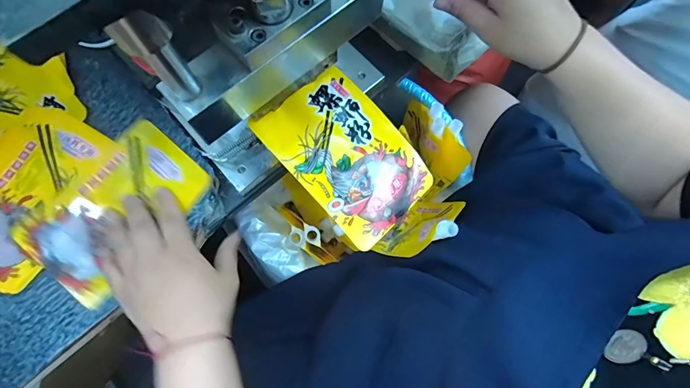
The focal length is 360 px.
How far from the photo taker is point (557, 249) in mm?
321

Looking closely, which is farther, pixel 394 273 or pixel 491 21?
pixel 394 273

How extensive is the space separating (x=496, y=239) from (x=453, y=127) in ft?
0.719

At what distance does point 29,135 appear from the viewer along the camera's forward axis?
0.395 meters

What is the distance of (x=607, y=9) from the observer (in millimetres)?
752

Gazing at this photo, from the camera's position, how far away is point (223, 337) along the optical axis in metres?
0.325

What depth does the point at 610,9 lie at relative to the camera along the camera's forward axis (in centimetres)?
75.0

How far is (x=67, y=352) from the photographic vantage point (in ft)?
1.138

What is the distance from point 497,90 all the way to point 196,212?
531 millimetres

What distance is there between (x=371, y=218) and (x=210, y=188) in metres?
0.181

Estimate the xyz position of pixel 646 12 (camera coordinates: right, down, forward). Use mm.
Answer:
(590, -354, 697)

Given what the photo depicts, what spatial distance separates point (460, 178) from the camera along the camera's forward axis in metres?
0.570

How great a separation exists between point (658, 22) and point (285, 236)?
80.8 centimetres

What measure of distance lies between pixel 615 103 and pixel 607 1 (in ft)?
1.836

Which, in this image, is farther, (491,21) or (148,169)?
(148,169)

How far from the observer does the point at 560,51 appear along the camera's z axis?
32.6 centimetres

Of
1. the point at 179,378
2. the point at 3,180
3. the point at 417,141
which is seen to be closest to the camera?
the point at 179,378

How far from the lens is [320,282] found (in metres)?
0.499

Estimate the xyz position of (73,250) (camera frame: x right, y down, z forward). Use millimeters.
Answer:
(-280, 59, 367)

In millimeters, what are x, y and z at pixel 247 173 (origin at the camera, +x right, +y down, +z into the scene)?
(-110, -23, 402)

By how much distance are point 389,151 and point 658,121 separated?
260 mm

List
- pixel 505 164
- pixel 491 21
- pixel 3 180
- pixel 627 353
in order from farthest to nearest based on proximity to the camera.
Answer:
pixel 505 164
pixel 3 180
pixel 491 21
pixel 627 353

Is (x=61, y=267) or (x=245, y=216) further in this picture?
(x=245, y=216)
